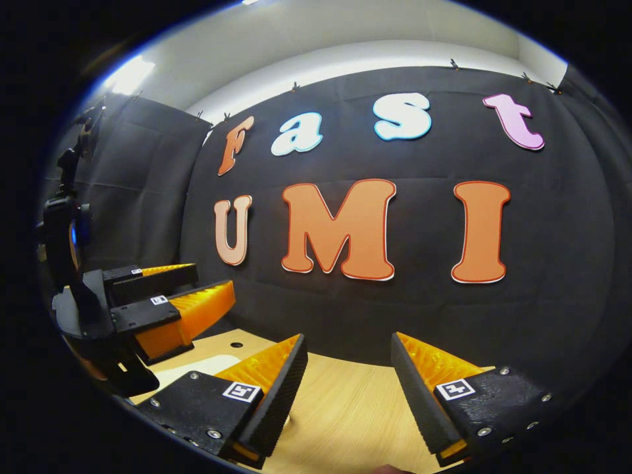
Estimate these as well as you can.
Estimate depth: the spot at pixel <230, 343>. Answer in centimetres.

about 71 centimetres

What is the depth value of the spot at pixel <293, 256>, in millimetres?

about 653 millimetres

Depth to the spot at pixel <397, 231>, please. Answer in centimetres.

about 50 centimetres

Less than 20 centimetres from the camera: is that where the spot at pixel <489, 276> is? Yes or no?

no

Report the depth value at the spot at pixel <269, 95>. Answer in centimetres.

about 89 centimetres

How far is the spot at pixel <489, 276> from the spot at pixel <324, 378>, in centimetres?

about 58 centimetres

